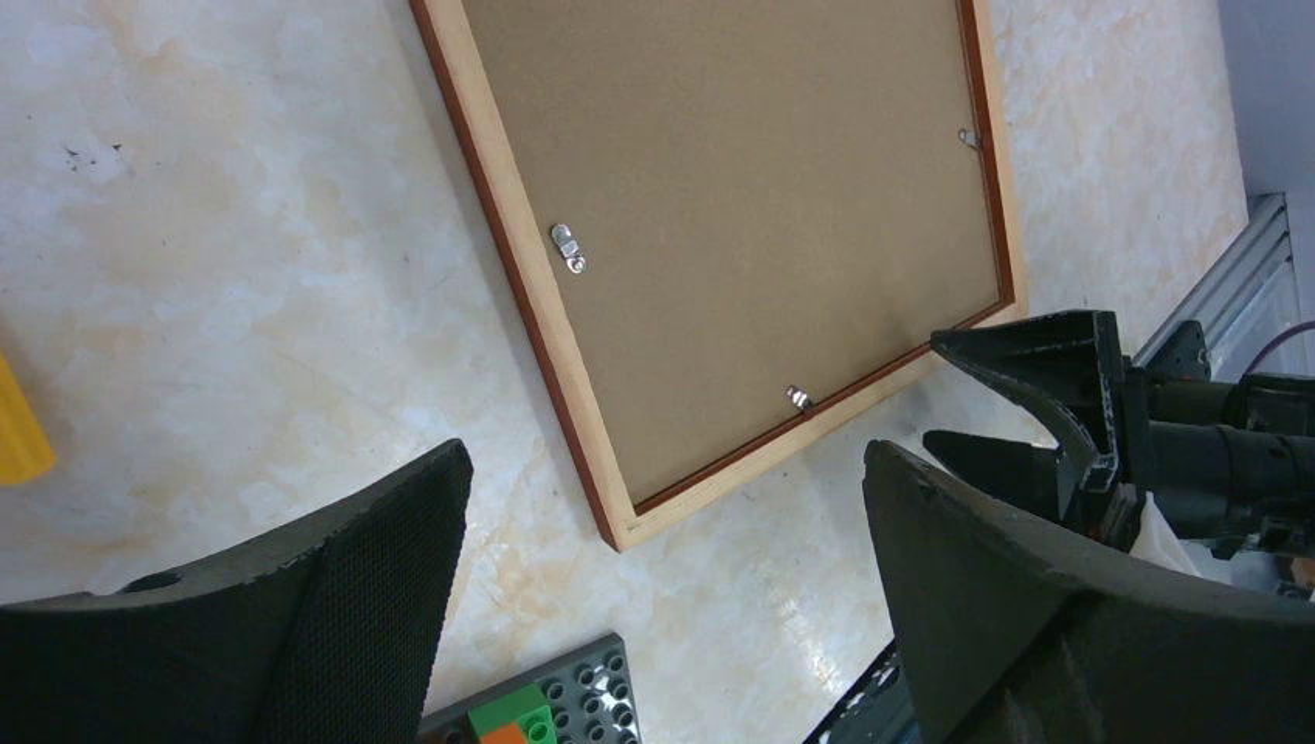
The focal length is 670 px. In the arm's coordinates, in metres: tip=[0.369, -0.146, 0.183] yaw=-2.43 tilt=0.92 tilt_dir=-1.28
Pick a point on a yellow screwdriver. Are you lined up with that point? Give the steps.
Yellow screwdriver: at (25, 448)
Going straight down, the gripper lands at: (486, 396)
Offset right in the image ~ -0.149 m
Offset up in the image ~ -0.009 m
Image right, in the arm's axes = (cos(yaw), sin(yaw)) = (cos(-2.43), sin(-2.43)) = (-0.757, -0.653)
Image up, in the arm's axes = (-sin(yaw), cos(yaw)) = (0.653, -0.757)
Move = offset right * image right + offset up * image up = -0.149 * (-0.757, -0.653) + (-0.009) * (0.653, -0.757) = (0.107, 0.104) m
New position = tip + move = (0.369, -0.146) + (0.107, 0.104) = (0.476, -0.042) m
Distance to move = sqrt(0.107**2 + 0.104**2) = 0.149 m
Lined up (within 0.02 m)? 0.149 >= 0.02, so no
